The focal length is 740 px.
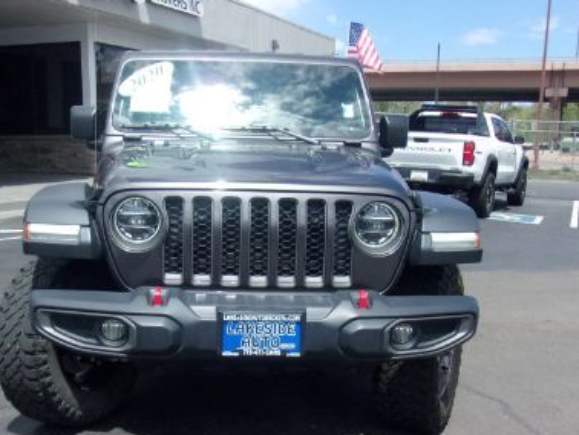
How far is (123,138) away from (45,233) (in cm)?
126

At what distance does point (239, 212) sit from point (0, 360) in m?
1.35

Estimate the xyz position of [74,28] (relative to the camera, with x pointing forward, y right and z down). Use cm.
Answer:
(1928, -559, -489)

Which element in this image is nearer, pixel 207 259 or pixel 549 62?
pixel 207 259

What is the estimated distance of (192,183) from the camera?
10.3 feet

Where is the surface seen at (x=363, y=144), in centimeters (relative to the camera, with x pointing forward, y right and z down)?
(446, 44, -43)

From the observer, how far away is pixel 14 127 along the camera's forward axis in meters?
20.4

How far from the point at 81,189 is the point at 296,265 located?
1.36 m

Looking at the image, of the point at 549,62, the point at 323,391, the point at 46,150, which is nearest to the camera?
the point at 323,391

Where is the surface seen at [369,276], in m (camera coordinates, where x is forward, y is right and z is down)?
(3.25, 0.35, 0.26)

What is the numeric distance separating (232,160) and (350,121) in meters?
1.22

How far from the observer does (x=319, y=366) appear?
319cm

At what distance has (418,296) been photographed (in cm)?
329

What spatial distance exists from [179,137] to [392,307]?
1.83 m

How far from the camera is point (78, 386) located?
3.56 m

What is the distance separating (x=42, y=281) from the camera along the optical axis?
340cm

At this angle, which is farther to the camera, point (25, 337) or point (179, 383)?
point (179, 383)

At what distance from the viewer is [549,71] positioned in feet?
175

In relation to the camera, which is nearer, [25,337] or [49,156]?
[25,337]

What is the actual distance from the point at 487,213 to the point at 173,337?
1116 cm

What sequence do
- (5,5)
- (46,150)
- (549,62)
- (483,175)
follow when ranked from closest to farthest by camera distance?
(483,175) < (5,5) < (46,150) < (549,62)

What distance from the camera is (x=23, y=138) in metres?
20.2

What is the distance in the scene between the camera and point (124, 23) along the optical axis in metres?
19.8
